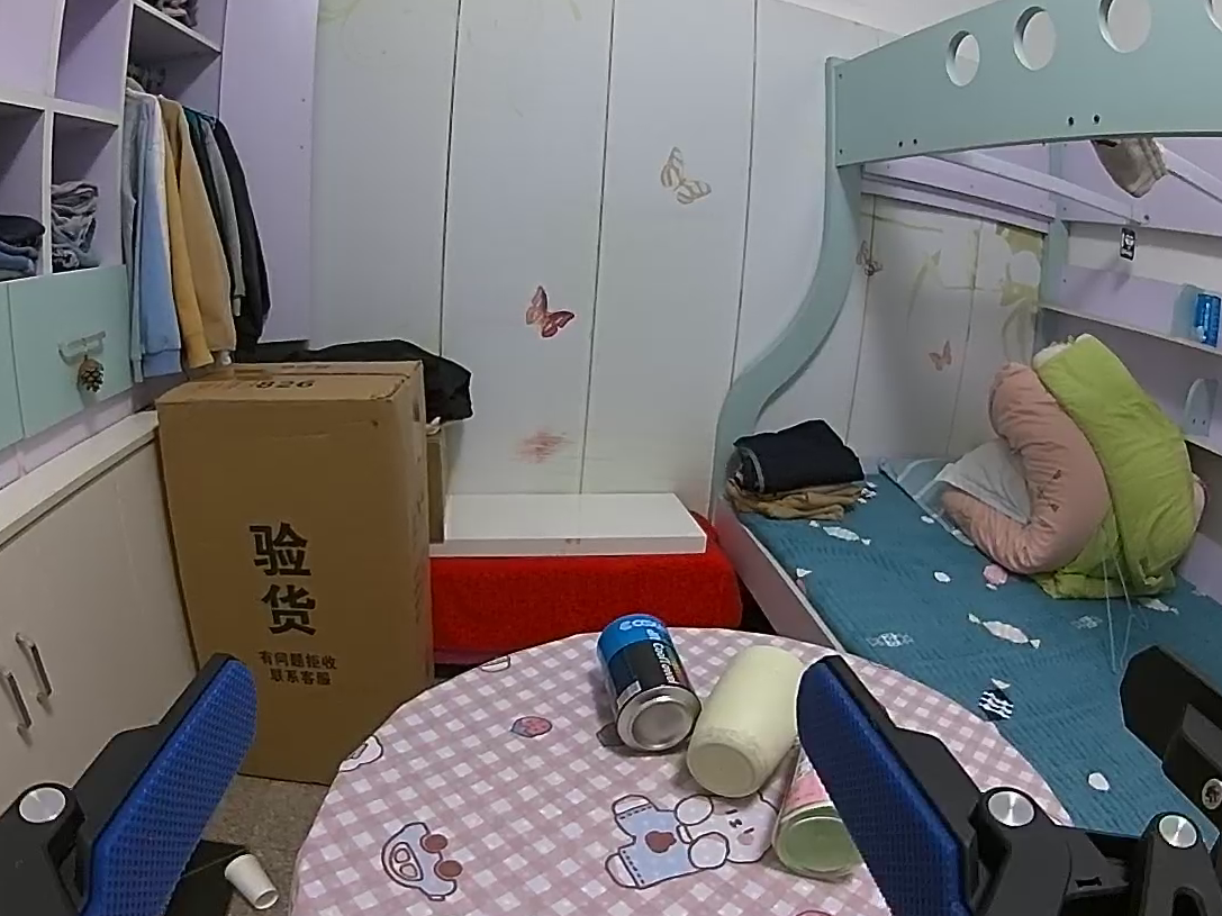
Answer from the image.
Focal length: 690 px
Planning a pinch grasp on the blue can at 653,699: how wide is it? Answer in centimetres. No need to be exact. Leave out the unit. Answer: 6
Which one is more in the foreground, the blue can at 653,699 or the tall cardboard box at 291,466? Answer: blue can
